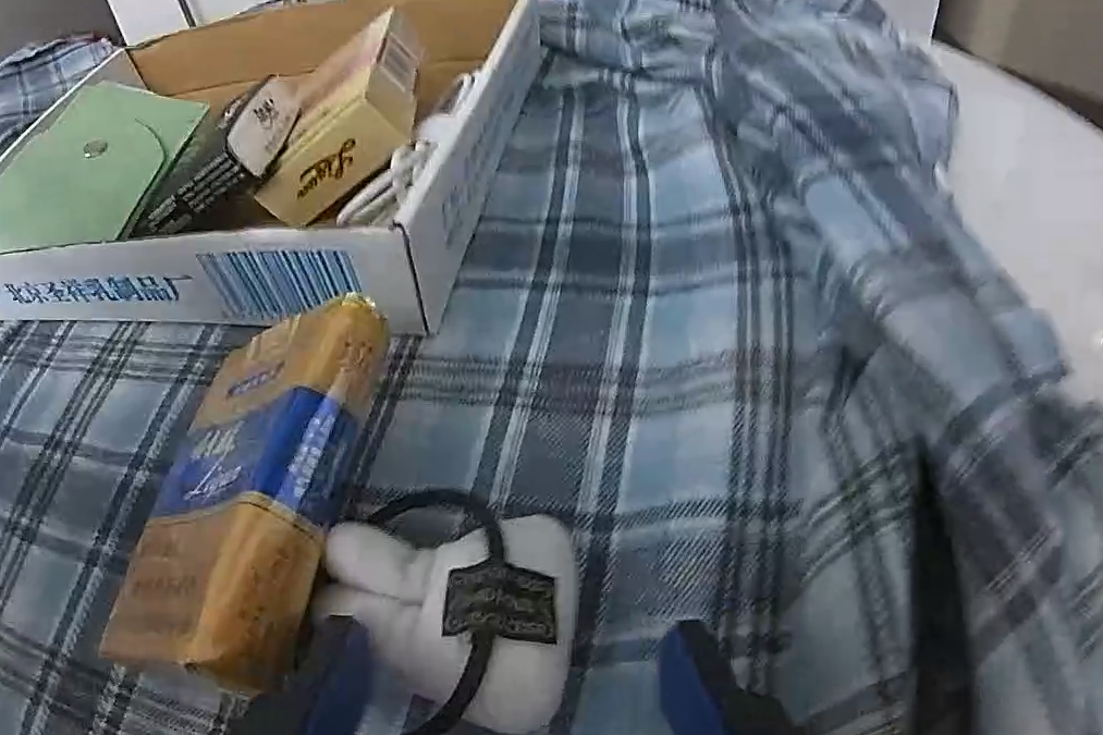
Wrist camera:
Camera-to-cardboard box @ (252, 271) range? Roughly is fine.
Answer:
17 cm
In terms of depth, which comes first from the camera: the black label @ (506, 600) or the blue plaid cloth?
Answer:
the black label
Measure the black label @ (506, 600) for me, longest side. Roughly is fine.
Answer:
2 cm
Give an estimate of the distance between the black label @ (506, 600) and the cardboard box @ (252, 271). Roughly is fine.
Answer:
12 cm
